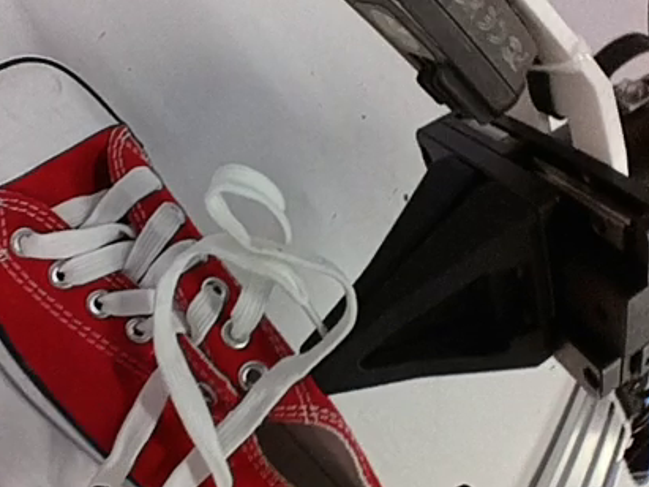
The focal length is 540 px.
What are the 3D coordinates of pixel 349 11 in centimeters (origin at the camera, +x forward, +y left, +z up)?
(37.5, -2.1, 17.1)

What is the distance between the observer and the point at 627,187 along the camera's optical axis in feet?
0.418

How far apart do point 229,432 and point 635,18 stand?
60.1 centimetres

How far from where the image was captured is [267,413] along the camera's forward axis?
16.5 cm

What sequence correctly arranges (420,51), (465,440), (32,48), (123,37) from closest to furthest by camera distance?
(420,51), (32,48), (123,37), (465,440)

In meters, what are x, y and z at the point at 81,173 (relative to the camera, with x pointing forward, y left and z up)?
(0.170, 0.083, 0.024)

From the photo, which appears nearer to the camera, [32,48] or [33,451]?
[33,451]

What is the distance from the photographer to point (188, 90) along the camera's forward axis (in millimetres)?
262

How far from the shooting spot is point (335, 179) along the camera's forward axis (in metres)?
0.305

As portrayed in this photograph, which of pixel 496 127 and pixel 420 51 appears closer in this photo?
pixel 420 51

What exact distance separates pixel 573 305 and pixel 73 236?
15.5 centimetres

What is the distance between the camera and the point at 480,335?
0.165 meters

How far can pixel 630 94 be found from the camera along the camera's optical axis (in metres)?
0.168

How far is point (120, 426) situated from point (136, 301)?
0.141 feet

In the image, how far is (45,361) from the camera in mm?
155

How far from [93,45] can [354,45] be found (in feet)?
0.625

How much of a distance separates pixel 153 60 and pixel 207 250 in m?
0.148

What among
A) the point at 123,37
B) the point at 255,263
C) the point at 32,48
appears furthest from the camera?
the point at 123,37

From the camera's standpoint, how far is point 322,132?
31.3 centimetres

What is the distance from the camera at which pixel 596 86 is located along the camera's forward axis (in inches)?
4.78

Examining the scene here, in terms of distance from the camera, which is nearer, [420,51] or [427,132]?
[420,51]

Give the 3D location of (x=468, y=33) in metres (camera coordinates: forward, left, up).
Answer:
(0.111, -0.033, 0.046)

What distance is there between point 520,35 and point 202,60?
20.0 cm
